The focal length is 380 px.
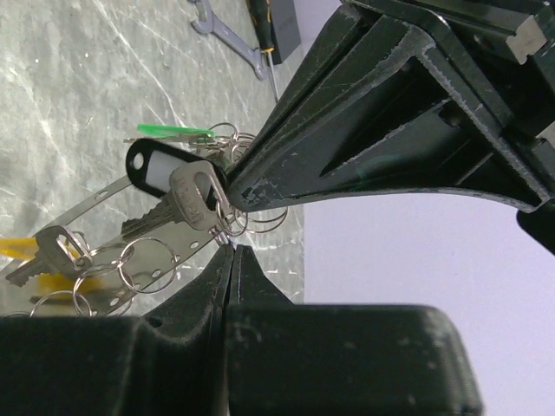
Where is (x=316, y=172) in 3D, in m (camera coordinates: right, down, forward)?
(0.014, -0.013, 0.138)

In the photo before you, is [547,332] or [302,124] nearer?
[302,124]

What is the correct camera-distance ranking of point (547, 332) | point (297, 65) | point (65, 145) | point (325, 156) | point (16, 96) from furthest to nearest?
point (297, 65)
point (547, 332)
point (65, 145)
point (16, 96)
point (325, 156)

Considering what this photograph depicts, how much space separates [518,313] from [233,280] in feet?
2.311

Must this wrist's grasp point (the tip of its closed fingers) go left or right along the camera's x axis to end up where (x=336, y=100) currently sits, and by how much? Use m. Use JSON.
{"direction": "right", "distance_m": 0.033}

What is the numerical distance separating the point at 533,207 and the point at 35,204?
0.259 metres

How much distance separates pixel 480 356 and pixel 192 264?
1.792 feet

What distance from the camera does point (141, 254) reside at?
14.7 centimetres

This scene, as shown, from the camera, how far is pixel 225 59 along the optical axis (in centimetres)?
48.2

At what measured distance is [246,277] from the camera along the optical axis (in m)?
0.103

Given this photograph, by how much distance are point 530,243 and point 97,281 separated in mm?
717

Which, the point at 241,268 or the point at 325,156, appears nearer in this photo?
the point at 241,268

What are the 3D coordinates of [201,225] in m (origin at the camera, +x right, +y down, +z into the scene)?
(-0.029, 0.007, 0.140)

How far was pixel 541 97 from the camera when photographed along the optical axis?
117 mm

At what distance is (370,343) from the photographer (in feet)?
0.105

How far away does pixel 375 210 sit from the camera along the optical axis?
2.507 ft

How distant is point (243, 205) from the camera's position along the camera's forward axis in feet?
0.458

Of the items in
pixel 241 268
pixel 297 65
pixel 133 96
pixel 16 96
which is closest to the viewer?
pixel 241 268

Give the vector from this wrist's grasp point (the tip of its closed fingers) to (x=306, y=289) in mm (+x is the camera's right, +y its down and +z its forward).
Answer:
(75, 149, 635)

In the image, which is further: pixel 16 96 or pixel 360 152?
pixel 16 96

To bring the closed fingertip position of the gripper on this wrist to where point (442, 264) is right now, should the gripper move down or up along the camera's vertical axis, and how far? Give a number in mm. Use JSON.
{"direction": "down", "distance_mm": 85}

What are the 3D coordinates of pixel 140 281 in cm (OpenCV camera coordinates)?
(-5.5, 3.0, 14.8)

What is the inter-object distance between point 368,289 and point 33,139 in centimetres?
64.5

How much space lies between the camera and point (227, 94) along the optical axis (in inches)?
19.07

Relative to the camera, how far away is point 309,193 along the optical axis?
14.3 cm

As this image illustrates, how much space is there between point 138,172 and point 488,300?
27.16 inches

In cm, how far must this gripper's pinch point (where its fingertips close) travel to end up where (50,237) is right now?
7.9
